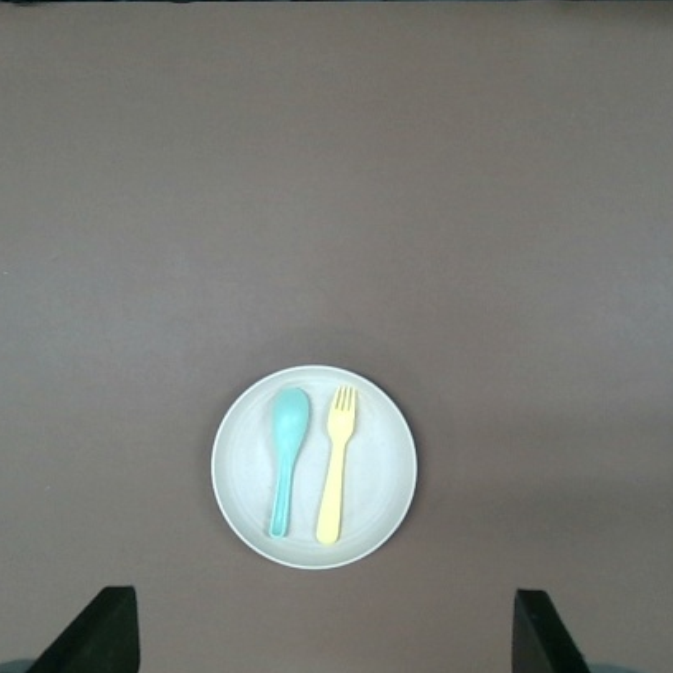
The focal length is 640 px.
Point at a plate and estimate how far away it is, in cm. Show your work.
Position in the image: (386, 467)
Edges: (241, 540), (387, 394)
Size in pixels = √((387 − 241)² + (540 − 394)²) = 206 px
True size ≈ 20.4 cm
Depth = focal length × true size / size in pixels = 640 × 20.4 / 206 = 63.4 cm
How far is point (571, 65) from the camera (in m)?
0.643
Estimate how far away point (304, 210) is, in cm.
64.2
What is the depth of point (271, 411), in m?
0.639
